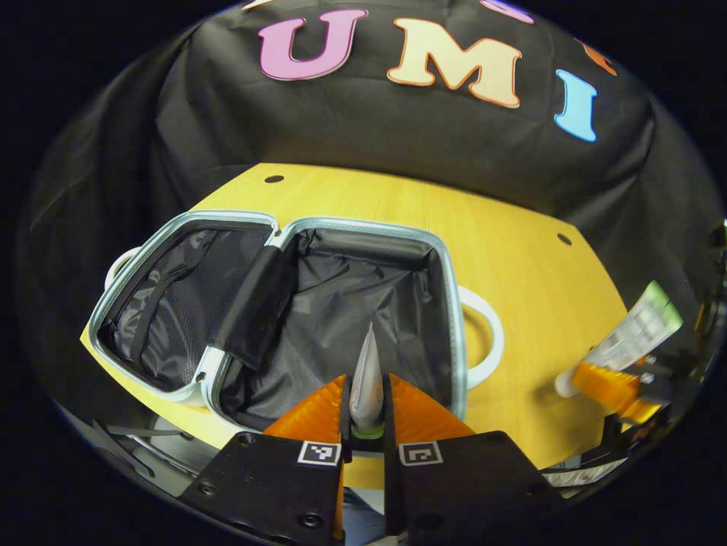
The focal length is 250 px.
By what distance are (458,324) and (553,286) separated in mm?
348

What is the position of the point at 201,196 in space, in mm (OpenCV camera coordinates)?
(-666, -355, 785)

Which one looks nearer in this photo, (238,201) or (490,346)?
(490,346)

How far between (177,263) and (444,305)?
37.9cm

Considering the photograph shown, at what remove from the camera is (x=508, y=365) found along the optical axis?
27.0 centimetres

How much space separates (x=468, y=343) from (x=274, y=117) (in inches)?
31.14

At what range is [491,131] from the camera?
480 millimetres

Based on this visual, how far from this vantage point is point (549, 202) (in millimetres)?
600

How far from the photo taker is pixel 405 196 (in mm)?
591

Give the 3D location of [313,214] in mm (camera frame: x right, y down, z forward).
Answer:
(-107, -141, 493)

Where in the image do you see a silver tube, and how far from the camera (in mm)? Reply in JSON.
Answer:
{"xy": [366, 375], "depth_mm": 114}

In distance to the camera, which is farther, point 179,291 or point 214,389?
point 179,291

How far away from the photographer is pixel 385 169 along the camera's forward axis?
2.156 ft

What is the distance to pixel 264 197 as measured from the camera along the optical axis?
1.773ft

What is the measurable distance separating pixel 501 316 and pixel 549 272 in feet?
0.755

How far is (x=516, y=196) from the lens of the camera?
2.056 feet

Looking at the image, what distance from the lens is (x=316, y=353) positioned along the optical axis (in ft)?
0.855
